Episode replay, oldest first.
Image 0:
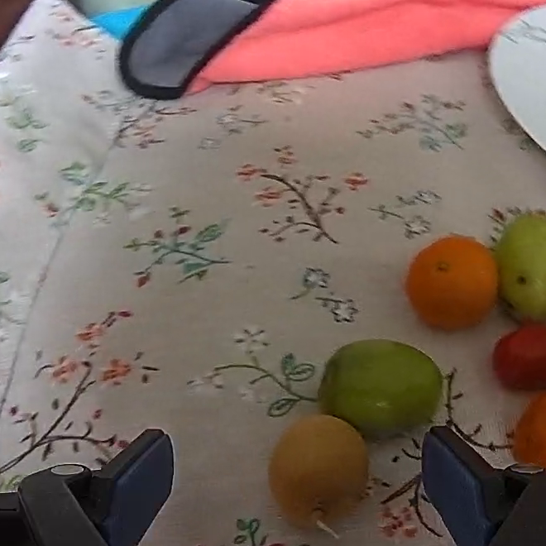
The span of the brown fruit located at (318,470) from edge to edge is 2.6 centimetres.
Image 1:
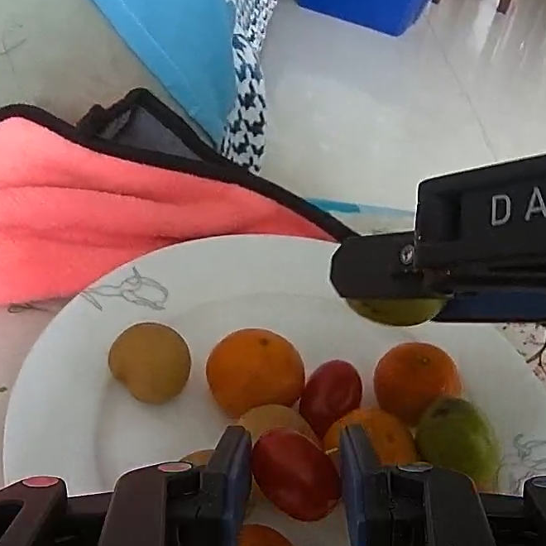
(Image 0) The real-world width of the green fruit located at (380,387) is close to 3.4 centimetres.
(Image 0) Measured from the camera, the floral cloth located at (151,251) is 23.2 centimetres away.
